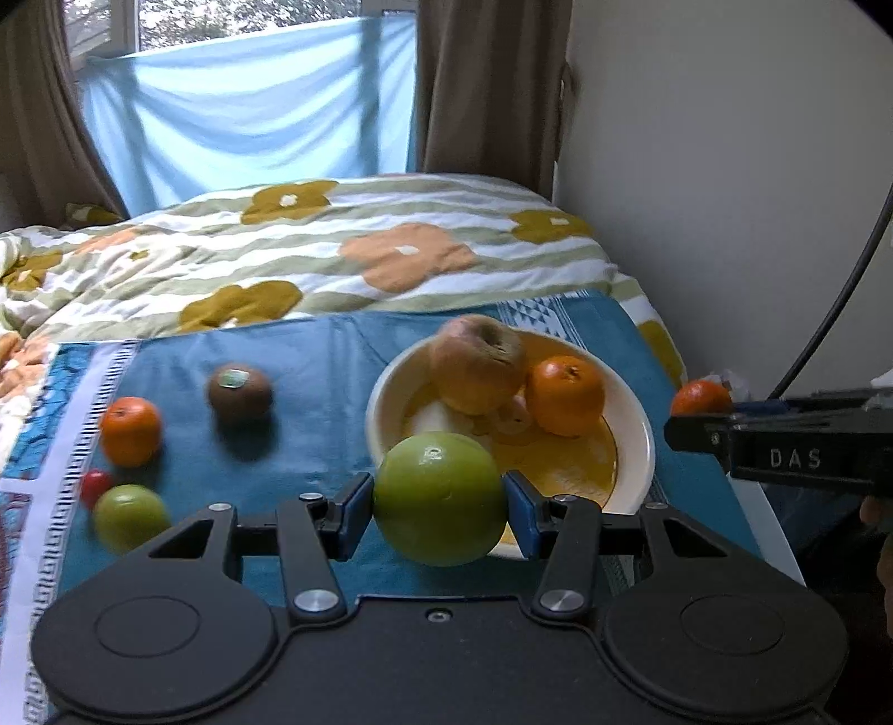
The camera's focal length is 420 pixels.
Imagine a barrier running down the right edge of the frame. Which would be nearer to it sideways, the kiwi or the apple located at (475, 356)? Answer: The apple.
From the camera's view, which side of the green fruit located at (438, 499) faces away from the kiwi, left or right, so a sideways reach there won't hit the kiwi? Answer: Right.
If two balls were rolled at equal speed straight from the camera, one to the green fruit located at (438, 499) and one to the kiwi, which object would be hit later, the green fruit located at (438, 499) or the kiwi? Answer: The kiwi.
